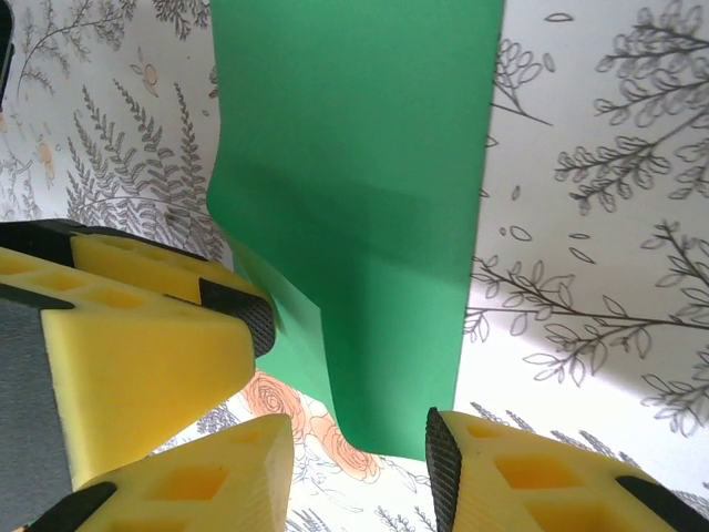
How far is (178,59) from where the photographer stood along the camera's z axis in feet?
0.500

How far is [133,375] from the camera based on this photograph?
8.2cm

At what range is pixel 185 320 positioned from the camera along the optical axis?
0.088 meters

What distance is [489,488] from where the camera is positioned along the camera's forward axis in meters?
0.060

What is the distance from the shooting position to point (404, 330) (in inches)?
5.13

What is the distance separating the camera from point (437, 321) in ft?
0.406

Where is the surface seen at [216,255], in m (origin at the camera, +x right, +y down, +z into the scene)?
(-0.058, -0.004, 0.177)

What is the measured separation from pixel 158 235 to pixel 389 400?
5.14 inches

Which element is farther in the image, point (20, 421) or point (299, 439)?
point (299, 439)

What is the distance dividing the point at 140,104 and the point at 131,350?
0.436 ft

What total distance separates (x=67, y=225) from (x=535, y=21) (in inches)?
5.49

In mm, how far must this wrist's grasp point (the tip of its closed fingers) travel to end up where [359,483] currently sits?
93

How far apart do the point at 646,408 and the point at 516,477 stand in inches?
1.86

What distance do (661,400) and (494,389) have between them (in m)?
0.039

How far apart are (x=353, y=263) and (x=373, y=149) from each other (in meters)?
0.035

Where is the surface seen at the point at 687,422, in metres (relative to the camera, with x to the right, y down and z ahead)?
(0.073, 0.035, 0.094)

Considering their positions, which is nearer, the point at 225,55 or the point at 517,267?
the point at 517,267

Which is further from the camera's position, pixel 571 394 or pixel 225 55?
pixel 225 55

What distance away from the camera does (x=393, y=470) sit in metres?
0.156

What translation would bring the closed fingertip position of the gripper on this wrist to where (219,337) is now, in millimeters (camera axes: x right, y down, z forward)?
(-31, -20, 0)

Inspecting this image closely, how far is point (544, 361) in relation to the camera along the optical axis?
10.9cm

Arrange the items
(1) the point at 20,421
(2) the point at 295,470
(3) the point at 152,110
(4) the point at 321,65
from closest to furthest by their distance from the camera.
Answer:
(1) the point at 20,421, (4) the point at 321,65, (3) the point at 152,110, (2) the point at 295,470

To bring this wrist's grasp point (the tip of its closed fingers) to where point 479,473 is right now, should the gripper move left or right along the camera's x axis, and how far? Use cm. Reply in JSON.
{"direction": "right", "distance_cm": 1.7}

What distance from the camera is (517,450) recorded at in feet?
0.233

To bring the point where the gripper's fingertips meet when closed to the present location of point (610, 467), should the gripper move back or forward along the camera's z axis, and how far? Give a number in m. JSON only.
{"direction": "back", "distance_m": 0.028}

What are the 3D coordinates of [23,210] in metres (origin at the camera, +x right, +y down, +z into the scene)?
(-0.229, -0.038, 0.293)

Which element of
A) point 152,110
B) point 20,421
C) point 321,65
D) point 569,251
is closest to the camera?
point 20,421
